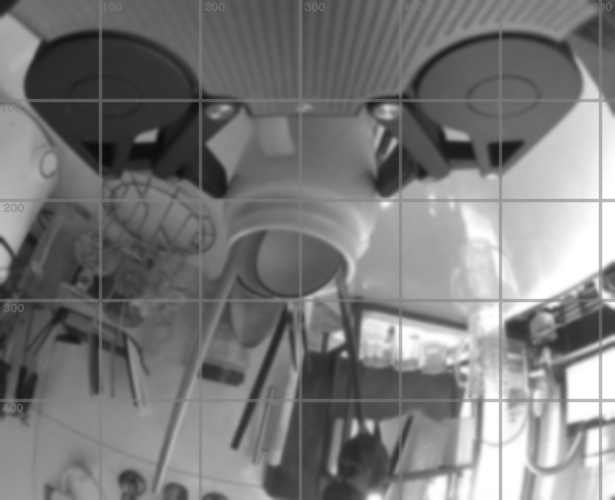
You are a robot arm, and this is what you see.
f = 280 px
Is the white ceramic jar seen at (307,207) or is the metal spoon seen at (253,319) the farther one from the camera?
the metal spoon
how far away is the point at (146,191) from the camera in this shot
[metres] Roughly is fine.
0.27 meters
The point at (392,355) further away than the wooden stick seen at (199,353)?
yep
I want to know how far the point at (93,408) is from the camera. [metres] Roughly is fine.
0.35 meters
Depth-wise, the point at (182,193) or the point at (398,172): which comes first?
the point at (398,172)
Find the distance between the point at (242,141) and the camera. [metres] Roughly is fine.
0.22 meters
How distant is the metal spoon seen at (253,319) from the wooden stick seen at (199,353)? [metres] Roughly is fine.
0.03 meters
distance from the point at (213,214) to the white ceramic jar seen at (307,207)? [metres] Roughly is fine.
0.23 meters
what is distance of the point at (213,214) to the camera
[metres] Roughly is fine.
0.31 meters
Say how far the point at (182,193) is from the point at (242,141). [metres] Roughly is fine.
0.11 meters
